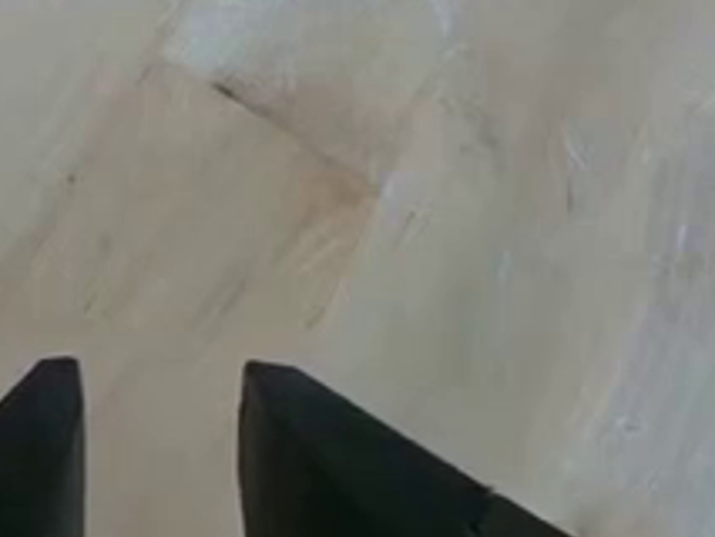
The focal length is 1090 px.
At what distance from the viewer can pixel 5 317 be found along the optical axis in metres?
0.156

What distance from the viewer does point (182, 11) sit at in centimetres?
18.4

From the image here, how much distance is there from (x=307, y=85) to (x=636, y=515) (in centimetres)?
8.7

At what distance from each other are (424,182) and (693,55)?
65 mm

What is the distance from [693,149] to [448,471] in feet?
0.482

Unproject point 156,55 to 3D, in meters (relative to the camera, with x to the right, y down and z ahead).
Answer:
(-0.033, -0.036, 0.179)

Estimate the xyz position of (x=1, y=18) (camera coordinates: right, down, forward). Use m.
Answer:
(-0.057, -0.041, 0.170)

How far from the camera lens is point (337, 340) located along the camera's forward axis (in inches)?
7.01

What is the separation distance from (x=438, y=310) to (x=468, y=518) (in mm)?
109

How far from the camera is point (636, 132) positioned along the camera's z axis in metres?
0.214

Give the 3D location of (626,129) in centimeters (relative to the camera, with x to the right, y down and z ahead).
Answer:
(4.6, -2.5, 21.4)

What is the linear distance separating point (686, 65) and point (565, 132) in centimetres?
3.2

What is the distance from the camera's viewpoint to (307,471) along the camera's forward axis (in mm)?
87

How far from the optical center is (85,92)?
0.564 feet

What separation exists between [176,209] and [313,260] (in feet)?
0.078

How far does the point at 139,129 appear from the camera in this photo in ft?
0.571

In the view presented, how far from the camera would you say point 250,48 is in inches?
7.37

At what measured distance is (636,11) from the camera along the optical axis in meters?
0.223
